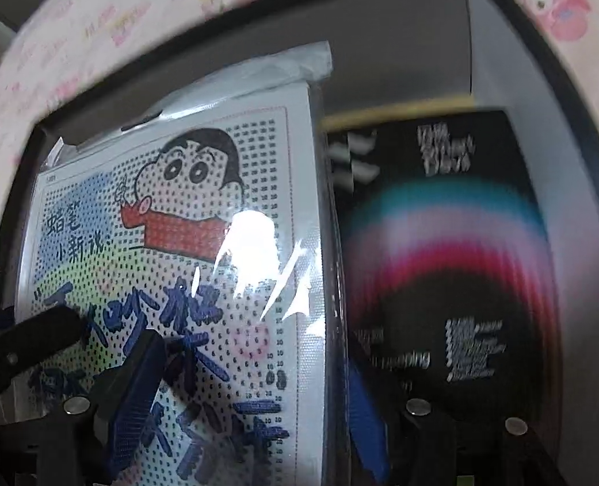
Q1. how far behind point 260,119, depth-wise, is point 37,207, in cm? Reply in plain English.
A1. The gap is 4 cm.

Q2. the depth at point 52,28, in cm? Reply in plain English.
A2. 61 cm or so.

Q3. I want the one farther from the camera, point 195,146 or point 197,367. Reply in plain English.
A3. Point 195,146, by depth.

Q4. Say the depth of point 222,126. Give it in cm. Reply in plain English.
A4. The depth is 13 cm.

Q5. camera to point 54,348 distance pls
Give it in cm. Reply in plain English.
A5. Point 54,348 sits about 12 cm away.

